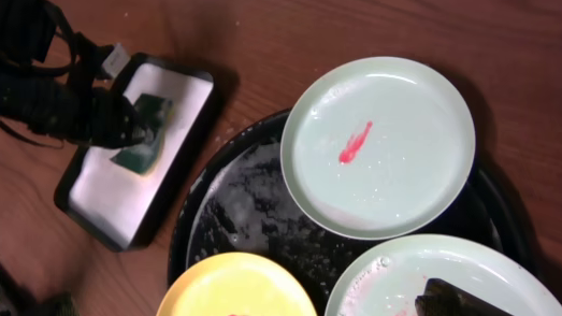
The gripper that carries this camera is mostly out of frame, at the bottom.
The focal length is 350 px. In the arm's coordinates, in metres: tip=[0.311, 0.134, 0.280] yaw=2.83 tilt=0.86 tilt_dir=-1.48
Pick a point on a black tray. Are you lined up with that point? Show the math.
Black tray: pixel (241, 215)
Spot straight below the gripper: (361, 311)
Error right in the picture ~ -0.130 m
Error up in the picture ~ 0.110 m
Picture right, in the arm's axes = (cos(yaw), sin(yaw)) = (cos(2.83), sin(2.83)) = (-0.952, 0.307)
Picture up, in the arm's axes = (-sin(yaw), cos(yaw)) = (-0.307, -0.952)
Move = error right * picture right + error up * picture up = -0.130 * (-0.952, 0.307) + 0.110 * (-0.307, -0.952) = (0.090, -0.145) m
New position = tip + move = (0.311, 0.134) + (0.090, -0.145) = (0.401, -0.011) m
Length of the move = sqrt(0.090**2 + (-0.145)**2) = 0.171 m
Lined up (within 0.02 m)? 0.171 >= 0.02, so no
